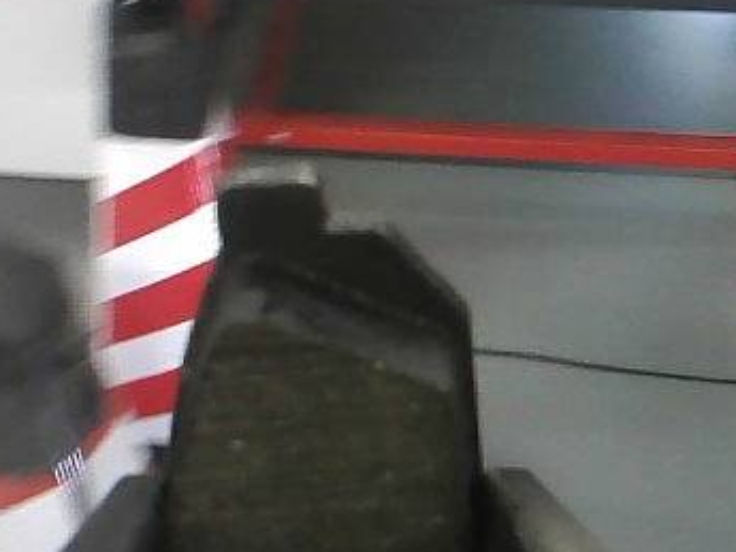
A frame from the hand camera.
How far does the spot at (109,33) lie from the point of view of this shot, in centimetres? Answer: approximately 99.8 cm
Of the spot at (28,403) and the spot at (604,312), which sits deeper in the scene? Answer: the spot at (604,312)
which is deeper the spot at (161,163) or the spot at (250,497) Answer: the spot at (161,163)
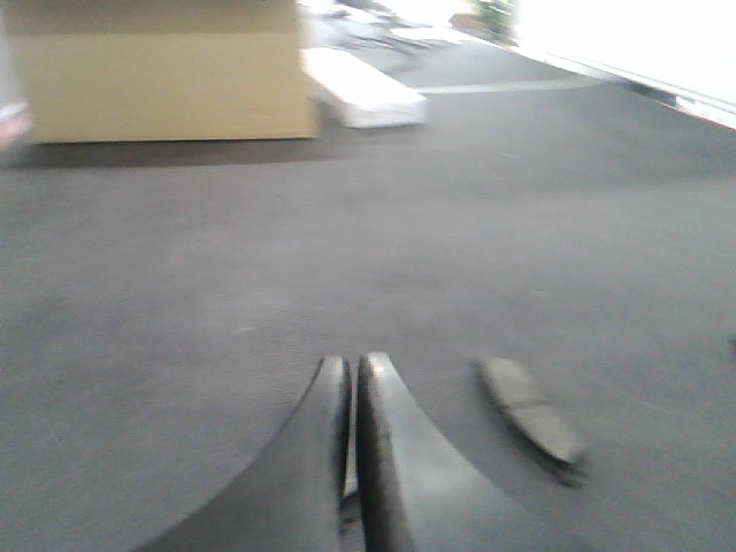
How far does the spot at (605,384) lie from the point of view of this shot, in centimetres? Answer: approximately 42.8 cm
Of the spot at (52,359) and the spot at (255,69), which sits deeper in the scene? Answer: the spot at (255,69)
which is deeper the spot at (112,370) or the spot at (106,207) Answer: the spot at (106,207)
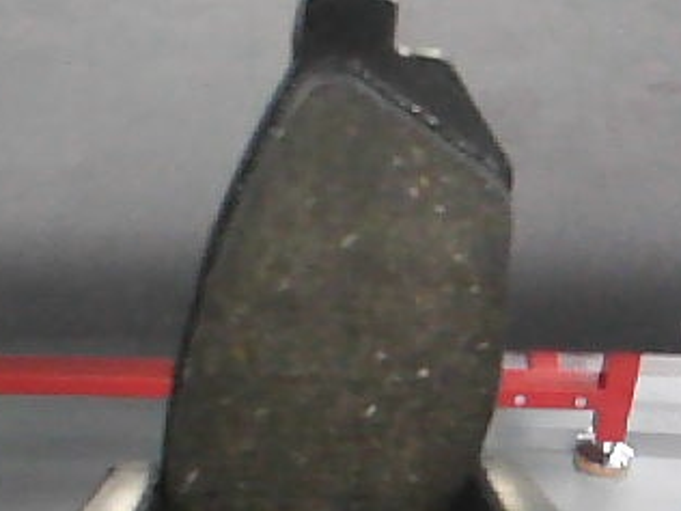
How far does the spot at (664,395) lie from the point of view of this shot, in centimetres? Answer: approximately 174.5 cm
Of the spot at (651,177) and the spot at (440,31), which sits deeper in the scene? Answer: the spot at (440,31)
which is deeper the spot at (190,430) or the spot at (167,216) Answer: the spot at (167,216)
